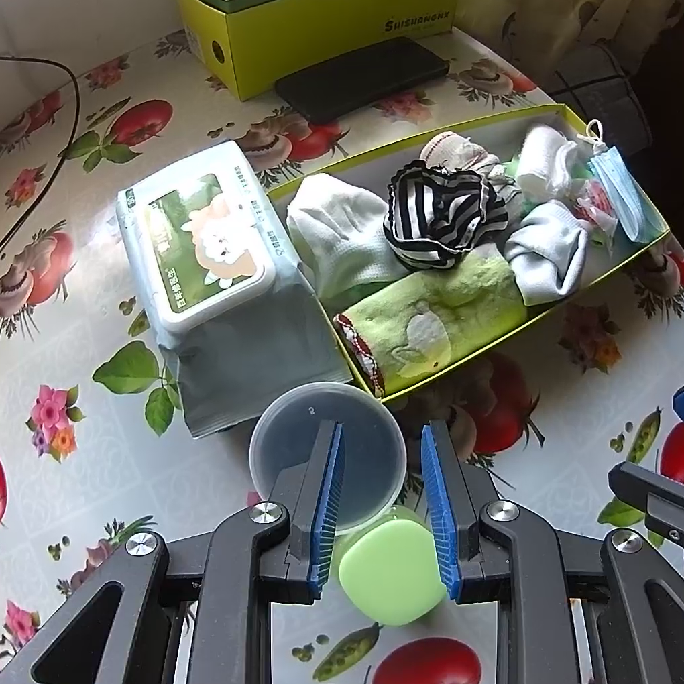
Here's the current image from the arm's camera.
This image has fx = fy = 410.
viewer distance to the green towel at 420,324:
224mm
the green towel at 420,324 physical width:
56mm
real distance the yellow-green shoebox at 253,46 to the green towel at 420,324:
277mm
